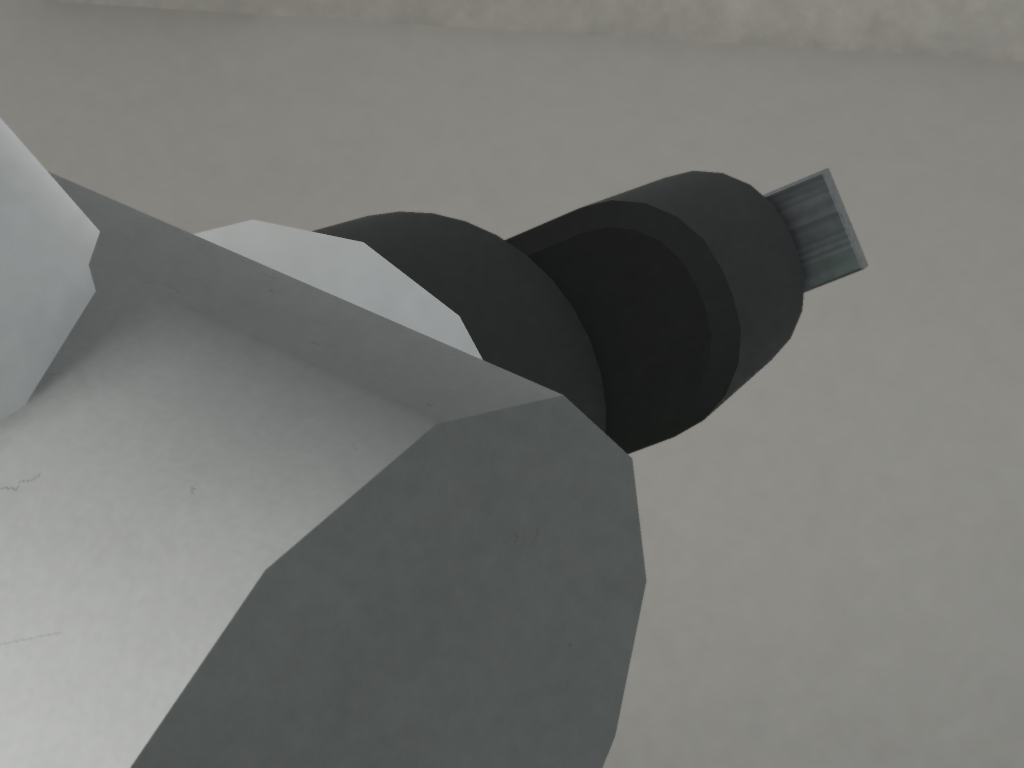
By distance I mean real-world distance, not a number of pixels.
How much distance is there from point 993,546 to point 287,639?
2135mm

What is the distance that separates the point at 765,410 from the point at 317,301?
223.7 cm

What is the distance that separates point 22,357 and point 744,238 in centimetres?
18.2

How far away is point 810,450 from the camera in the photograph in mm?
2335

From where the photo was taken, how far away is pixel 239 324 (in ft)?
0.563

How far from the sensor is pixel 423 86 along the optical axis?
304.8 cm

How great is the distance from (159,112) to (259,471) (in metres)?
2.896

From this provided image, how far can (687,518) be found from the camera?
7.325 feet

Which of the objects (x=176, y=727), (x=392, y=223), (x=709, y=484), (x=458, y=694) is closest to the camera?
(x=176, y=727)

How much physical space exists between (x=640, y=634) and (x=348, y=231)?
5.992 feet

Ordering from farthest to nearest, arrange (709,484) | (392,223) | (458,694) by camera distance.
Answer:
(709,484), (392,223), (458,694)

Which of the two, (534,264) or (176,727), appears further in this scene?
(534,264)

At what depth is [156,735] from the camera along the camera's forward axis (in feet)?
0.462

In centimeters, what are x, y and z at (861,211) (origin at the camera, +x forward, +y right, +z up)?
(277.1, 50.5, 24.9)

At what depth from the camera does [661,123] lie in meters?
2.965

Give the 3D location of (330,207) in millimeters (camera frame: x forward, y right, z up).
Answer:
(2759, -261, 254)

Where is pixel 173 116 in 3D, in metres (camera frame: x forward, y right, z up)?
(2.961, -0.522, 0.413)

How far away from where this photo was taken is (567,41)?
3.177m

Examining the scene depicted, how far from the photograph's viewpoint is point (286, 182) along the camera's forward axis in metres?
2.811

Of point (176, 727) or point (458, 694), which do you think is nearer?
point (176, 727)

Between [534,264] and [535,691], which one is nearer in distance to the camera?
[535,691]

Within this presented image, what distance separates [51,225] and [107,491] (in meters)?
0.032

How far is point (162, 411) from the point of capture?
0.160 metres
